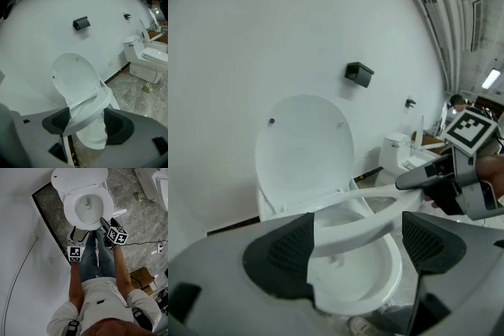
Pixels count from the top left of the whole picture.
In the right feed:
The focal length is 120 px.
The camera is separated from the spot at (361, 139) by 1048 millimetres.
The distance from the camera to the spot at (337, 51) is 511 millimetres.
From where the picture was taken, the spot at (339, 101) is about 720 millimetres away.
From the lens, the spot at (301, 237) is about 71 millimetres away.
Measured from the camera, the spot at (395, 75) is 884 millimetres away.
